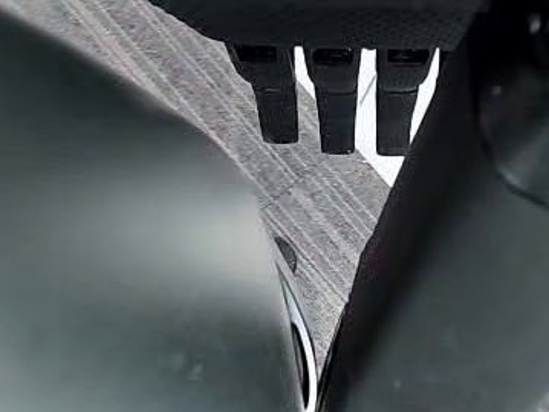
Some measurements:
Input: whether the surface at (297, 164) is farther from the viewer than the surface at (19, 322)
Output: yes
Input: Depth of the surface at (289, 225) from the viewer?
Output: 63.4 centimeters
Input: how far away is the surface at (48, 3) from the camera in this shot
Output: 68.5 centimeters
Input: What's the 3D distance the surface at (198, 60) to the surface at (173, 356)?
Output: 64.7 centimeters
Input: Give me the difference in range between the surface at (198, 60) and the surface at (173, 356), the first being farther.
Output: 60.0 centimeters
